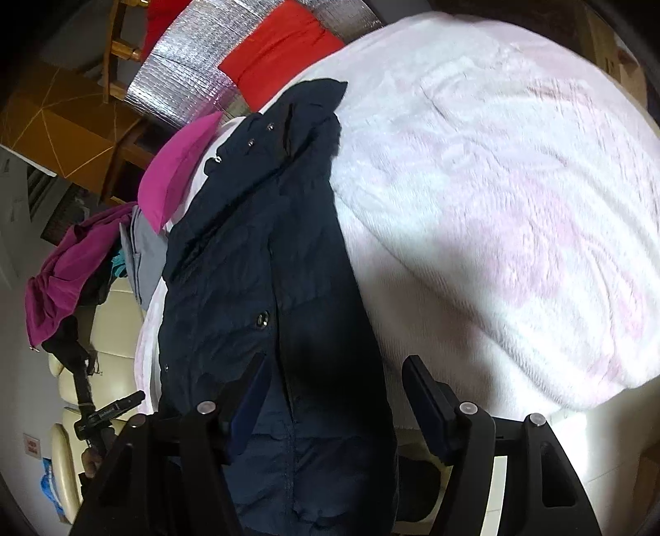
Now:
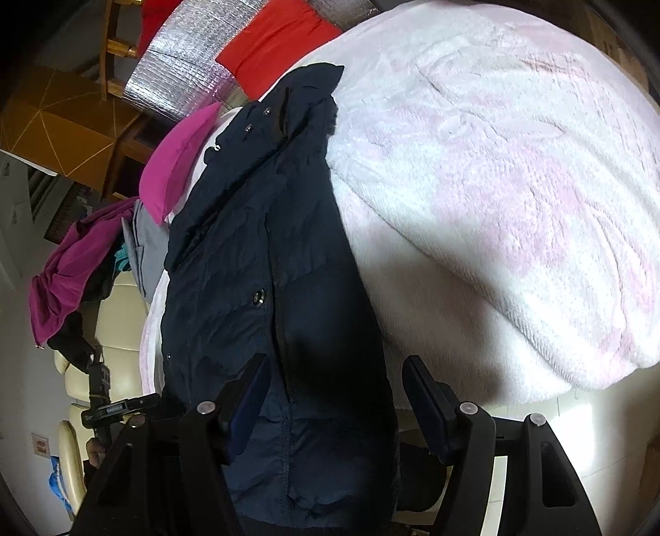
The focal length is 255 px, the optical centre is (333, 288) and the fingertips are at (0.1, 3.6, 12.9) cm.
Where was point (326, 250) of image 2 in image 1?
[330, 277]
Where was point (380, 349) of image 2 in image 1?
[381, 373]
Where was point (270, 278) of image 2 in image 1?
[274, 300]
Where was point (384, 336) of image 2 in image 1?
[384, 360]
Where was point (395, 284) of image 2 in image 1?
[396, 312]
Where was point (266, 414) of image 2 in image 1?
[270, 432]
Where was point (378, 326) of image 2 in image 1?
[379, 350]
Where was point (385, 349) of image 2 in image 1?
[386, 372]
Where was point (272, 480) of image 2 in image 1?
[277, 494]
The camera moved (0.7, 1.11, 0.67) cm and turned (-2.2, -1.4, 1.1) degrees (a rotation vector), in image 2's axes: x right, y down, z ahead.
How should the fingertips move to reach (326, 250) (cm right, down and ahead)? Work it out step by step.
Match in image 1: (330, 277)
Lens distortion: small
Without the rotation = (330, 277) rotated by (2.2, 1.4, -1.1) degrees = (336, 267)
Shift in y = 267 - 250 = 17 px
Pixels from centre = 267 - 288 = -21 px
Depth = (focal length × move down - pixels from centre × move ahead) / shift = (255 × 1.11 - (-21) × 0.67) / 17 = (283.05 - (-14.07)) / 17 = 297.12 / 17 = 17.5 cm
Right of the camera = (x - centre x) × depth / focal length = (326 - 333) × 17.5 / 255 = -0.5 cm
Down from the camera = (y - centre y) × depth / focal length = (250 - 288) × 17.5 / 255 = -2.6 cm
Offset = (right, down, depth) - fingertips = (-0.5, -2.6, 17.5) - (0.1, 3.6, 12.9) = (-0.6, -6.2, 4.6) cm
Between the fingers? no
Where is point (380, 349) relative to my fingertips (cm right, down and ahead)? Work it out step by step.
Match in image 1: (381, 373)
Lens distortion: too large to triangulate
Estimated depth ≈ 14.0 cm
Right of the camera ≈ 2.7 cm
Down from the camera ≈ 3.5 cm
Offset = (right, down, depth) - fingertips = (2.7, 3.5, 14.0) - (0.1, 3.6, 12.9) = (2.6, -0.1, 1.1) cm
Between the fingers? maybe
